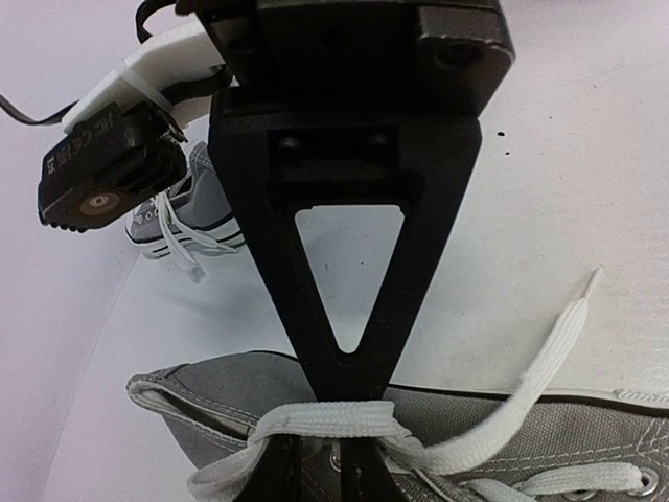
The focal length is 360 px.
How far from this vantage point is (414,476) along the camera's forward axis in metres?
0.077

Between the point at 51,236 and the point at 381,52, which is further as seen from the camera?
the point at 51,236

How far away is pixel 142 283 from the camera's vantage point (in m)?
0.365

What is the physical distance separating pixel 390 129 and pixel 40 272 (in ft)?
1.591

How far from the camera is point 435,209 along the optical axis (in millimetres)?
78

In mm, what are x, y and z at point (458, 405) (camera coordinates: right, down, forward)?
(41, 49, 96)

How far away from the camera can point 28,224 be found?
349 mm

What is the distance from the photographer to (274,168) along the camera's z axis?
83 mm

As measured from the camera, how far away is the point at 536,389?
0.099m

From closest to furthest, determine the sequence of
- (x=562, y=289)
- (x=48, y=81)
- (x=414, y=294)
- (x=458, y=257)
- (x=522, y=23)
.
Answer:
(x=414, y=294), (x=562, y=289), (x=458, y=257), (x=522, y=23), (x=48, y=81)

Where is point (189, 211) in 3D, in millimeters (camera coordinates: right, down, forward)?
(-107, -26, 266)

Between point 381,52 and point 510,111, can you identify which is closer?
point 381,52

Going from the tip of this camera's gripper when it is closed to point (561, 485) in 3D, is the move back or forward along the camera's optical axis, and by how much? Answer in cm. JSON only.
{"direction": "back", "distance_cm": 3.6}

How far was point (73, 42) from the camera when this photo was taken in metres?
0.368

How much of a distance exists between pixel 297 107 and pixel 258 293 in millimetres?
171

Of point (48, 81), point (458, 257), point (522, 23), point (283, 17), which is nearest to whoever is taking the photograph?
point (283, 17)

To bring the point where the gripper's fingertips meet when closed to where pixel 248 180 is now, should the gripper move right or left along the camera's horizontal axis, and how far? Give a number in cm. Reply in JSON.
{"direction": "left", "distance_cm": 1.8}

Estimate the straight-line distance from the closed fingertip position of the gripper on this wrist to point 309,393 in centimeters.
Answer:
3.5

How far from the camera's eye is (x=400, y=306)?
84mm

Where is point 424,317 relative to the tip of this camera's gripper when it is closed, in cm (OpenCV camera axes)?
(4.4, -1.9, 5.9)

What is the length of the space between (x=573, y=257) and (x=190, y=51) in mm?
159

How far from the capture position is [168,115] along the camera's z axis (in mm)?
110

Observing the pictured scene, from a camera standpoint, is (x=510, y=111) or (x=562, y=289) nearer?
(x=562, y=289)

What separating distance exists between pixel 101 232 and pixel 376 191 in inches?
18.47

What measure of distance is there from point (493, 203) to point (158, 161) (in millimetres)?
148

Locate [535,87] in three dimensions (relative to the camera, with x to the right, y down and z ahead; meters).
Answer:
(0.130, -0.097, 0.180)

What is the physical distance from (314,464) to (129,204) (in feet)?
0.357
